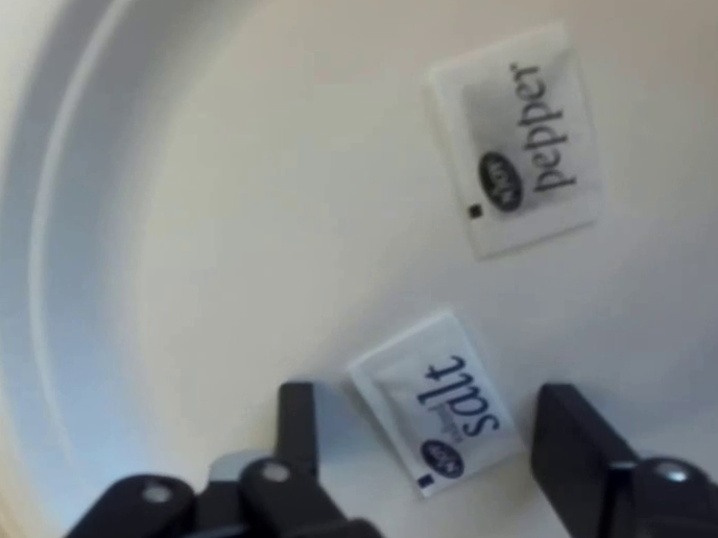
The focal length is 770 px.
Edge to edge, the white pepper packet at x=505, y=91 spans 2.7 centimetres.
